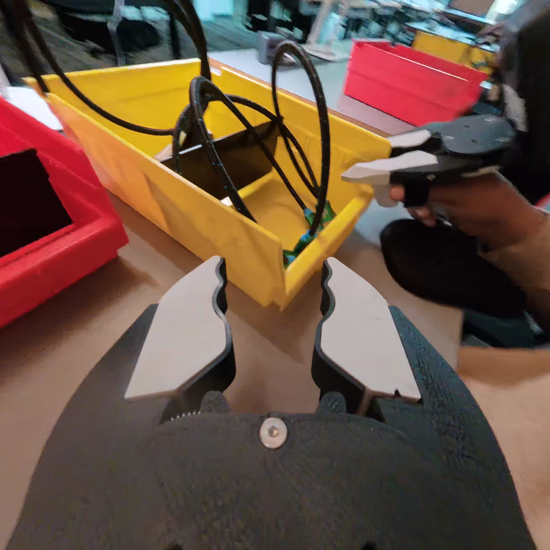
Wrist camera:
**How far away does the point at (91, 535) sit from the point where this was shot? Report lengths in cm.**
Roughly 3.7 cm.

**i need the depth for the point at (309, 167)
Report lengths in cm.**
Roughly 28.4 cm.

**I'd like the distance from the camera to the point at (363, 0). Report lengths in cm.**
Roughly 288.0 cm.

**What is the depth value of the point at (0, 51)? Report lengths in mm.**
Roughly 2101 mm.

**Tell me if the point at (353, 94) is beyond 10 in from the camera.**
Yep.

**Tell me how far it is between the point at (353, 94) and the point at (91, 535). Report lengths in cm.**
Roughly 80.9 cm.

